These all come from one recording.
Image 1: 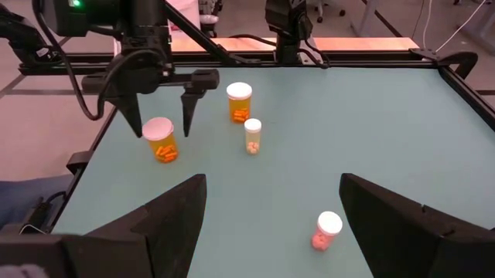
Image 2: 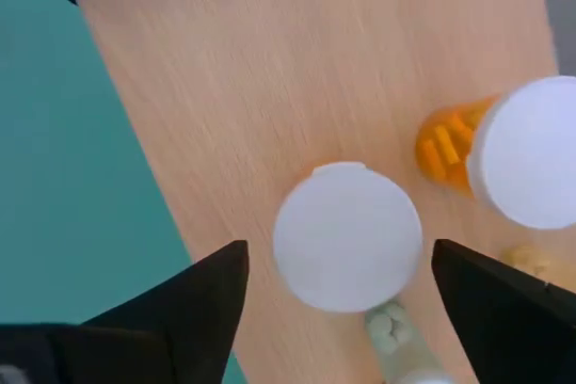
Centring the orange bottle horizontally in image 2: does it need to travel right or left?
Left
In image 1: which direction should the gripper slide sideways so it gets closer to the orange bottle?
Left
